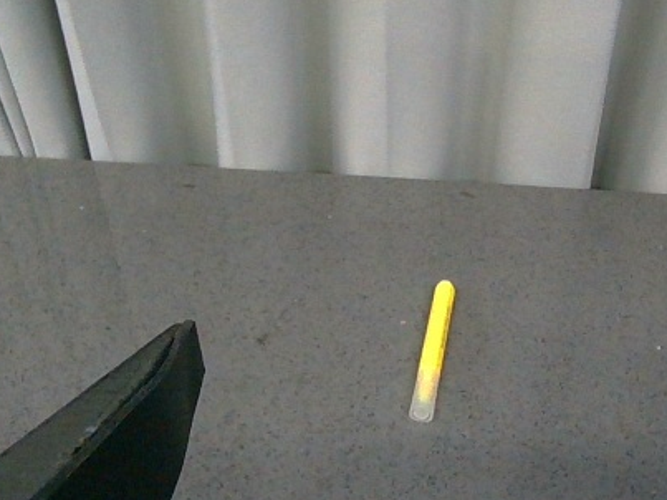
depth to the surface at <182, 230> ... 61 centimeters
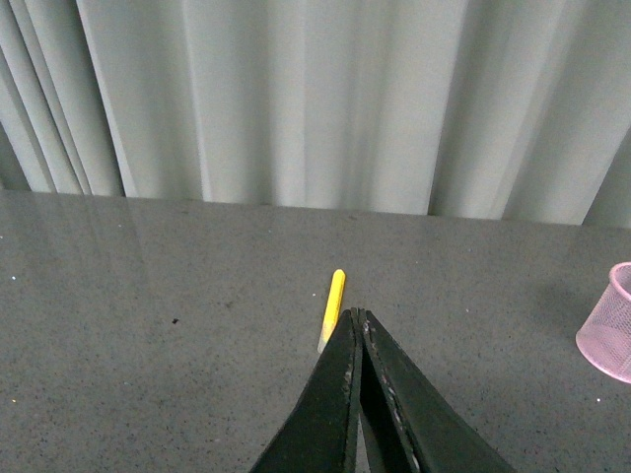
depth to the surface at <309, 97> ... 57 centimeters
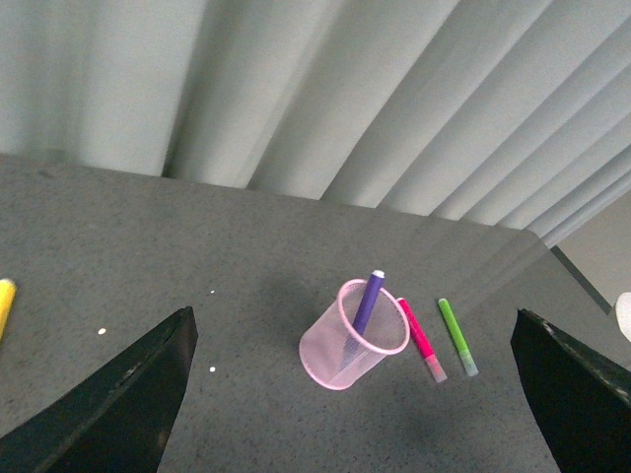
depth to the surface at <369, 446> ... 41 centimeters
